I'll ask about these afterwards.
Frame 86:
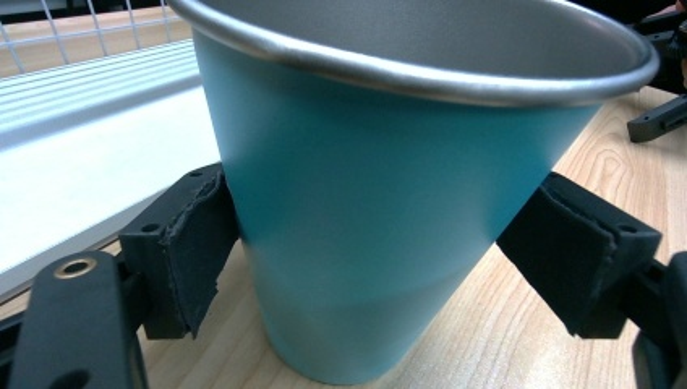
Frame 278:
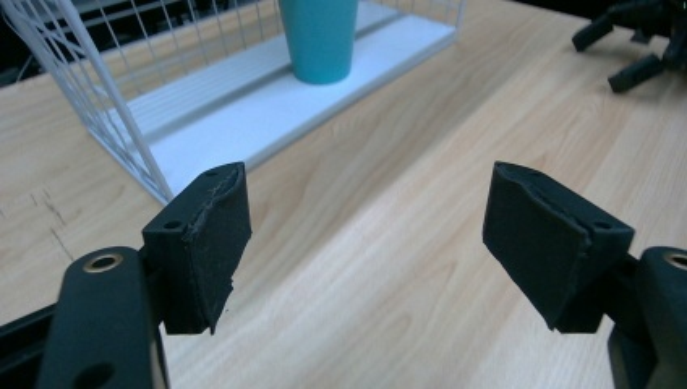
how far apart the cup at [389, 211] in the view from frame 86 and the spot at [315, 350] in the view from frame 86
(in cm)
About 6 cm.

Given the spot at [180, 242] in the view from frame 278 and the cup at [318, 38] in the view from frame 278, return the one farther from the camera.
The cup at [318, 38] in the view from frame 278.

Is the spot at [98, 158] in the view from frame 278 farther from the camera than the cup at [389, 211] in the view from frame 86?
Yes.

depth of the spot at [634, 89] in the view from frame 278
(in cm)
About 37 cm.

